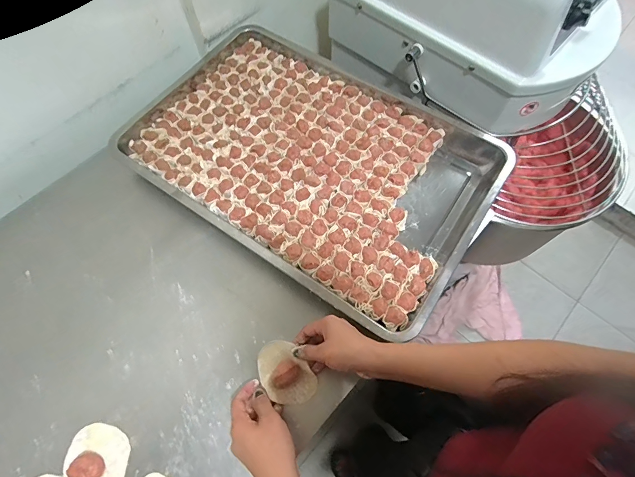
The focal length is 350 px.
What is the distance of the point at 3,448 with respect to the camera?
45.8cm

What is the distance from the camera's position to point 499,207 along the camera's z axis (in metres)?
0.77

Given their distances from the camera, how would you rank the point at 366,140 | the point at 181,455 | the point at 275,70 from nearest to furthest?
the point at 181,455, the point at 366,140, the point at 275,70

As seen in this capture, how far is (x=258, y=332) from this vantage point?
1.681ft

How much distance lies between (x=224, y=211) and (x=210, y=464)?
1.149 feet

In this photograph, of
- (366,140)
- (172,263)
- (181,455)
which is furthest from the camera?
(366,140)

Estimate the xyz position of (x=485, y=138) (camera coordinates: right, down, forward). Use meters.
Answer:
(0.282, -0.169, 0.592)

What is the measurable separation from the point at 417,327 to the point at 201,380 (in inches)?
11.98

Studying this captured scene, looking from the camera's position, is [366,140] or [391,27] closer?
[366,140]

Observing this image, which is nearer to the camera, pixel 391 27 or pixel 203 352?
pixel 203 352

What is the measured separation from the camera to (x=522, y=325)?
1.31m

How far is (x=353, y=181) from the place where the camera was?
58.0cm

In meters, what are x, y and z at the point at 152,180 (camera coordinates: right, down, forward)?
(-0.267, -0.094, 0.570)

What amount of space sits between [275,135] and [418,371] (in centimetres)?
44.6

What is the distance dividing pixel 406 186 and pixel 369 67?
378mm

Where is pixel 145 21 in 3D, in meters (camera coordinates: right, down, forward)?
(-0.306, -0.387, 0.627)

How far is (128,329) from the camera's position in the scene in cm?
51.7

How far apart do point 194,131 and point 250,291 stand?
310 millimetres

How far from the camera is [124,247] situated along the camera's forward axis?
557mm

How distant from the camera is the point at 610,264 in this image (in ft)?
4.47

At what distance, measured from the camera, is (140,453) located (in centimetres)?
45.1

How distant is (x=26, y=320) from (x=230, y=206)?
342 millimetres

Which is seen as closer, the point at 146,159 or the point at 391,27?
the point at 146,159
